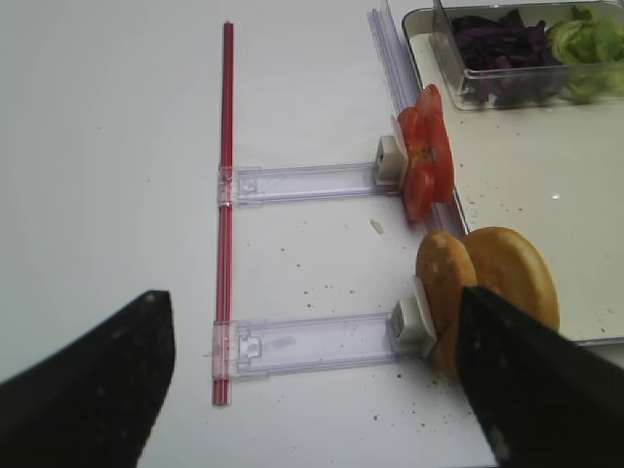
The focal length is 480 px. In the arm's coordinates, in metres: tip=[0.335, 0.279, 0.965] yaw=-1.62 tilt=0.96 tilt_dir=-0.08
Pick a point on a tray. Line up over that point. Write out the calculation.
Tray: pixel (538, 173)
Spot straight below the gripper: (298, 445)
Offset right in the picture ≈ 0.204 m
Offset up in the picture ≈ 0.210 m
Picture right, in the arm's axes = (cos(yaw), sin(yaw)) = (cos(-1.62), sin(-1.62)) = (-0.049, -0.999)
Picture up, in the arm's axes = (-sin(yaw), cos(yaw)) = (0.999, -0.049)
Move = offset right × picture right + offset up × picture up = 0.204 × (-0.049, -0.999) + 0.210 × (0.999, -0.049) = (0.200, -0.214) m
Goal = tip + move = (0.335, 0.279) + (0.200, -0.214) = (0.535, 0.065) m
Length of the move = √(0.200² + (-0.214)²) = 0.293 m
Already lined up (within 0.02 m)? 0.293 ≥ 0.02, so no
